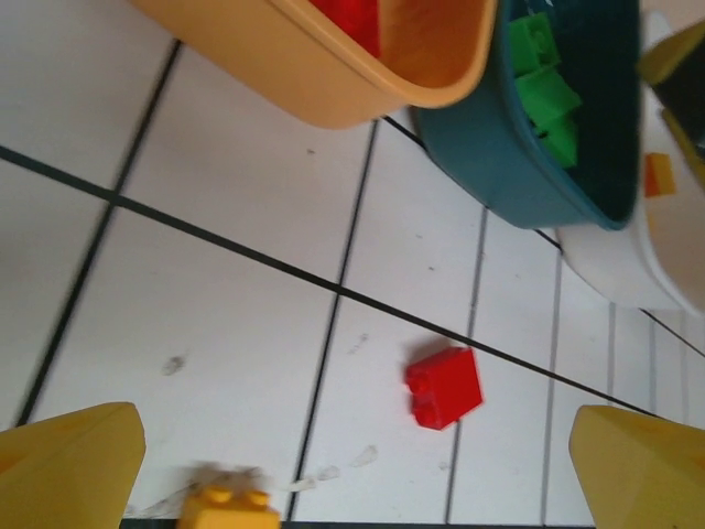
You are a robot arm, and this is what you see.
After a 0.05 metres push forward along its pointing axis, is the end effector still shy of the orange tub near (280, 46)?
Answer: Yes.
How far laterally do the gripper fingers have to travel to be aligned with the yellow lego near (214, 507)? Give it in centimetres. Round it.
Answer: For the yellow lego near (214, 507): 5 centimetres to the left.
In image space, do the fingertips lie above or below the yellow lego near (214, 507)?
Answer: The fingertips appear above the yellow lego near (214, 507) in the image.
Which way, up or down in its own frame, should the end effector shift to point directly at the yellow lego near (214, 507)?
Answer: In the tool frame, the vertical direction toward the yellow lego near (214, 507) is down.
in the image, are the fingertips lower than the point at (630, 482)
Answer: No.
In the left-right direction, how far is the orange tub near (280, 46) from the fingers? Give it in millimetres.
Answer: Something like 25 millimetres to the left.
